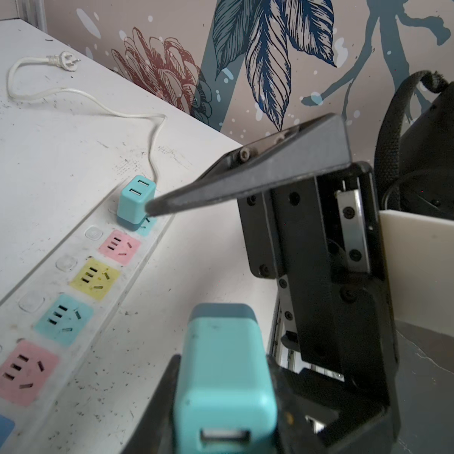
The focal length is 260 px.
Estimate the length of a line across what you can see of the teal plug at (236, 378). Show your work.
Physical size ~ 2.4 cm
Edge pixels: (178, 378), (270, 378)
Apparent size = 270 - 178 = 92 px
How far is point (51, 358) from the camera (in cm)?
20.1
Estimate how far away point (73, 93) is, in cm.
47.2
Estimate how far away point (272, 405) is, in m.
0.063
